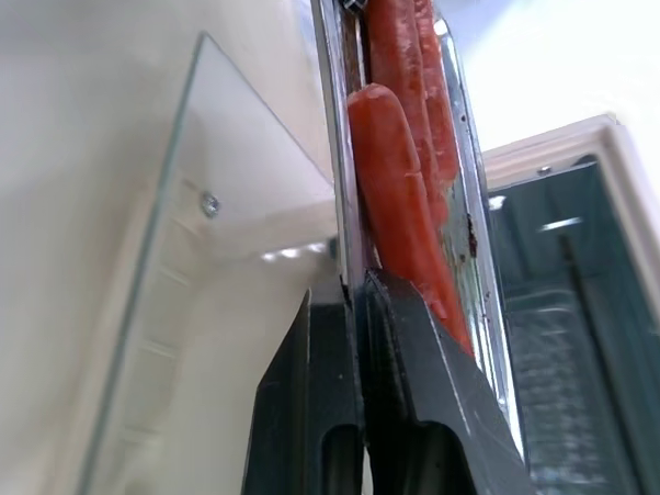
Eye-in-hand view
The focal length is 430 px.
Q: Q: distance between the sausage located at [397, 194] and the point at [370, 64], in mm?
A: 47 millimeters
Q: closest to cam between the point at [468, 400] and the sausage located at [397, 194]?
A: The point at [468, 400]
Q: Which of the point at [615, 142] and the point at [370, 64] is at the greater distance from the camera?
A: The point at [615, 142]
Q: Compare the depth of the point at [568, 145] and the point at [52, 398]. Which is farther?
A: The point at [568, 145]
Q: Does the point at [107, 318] sit beyond the 370 millimeters mark from the camera?
A: No
Q: Give me the range from the camera to the point at [387, 69]. Use mm.
A: 122 millimeters
Q: From the point at [107, 318], how far is the point at [387, 69], in mm?
A: 133 millimeters
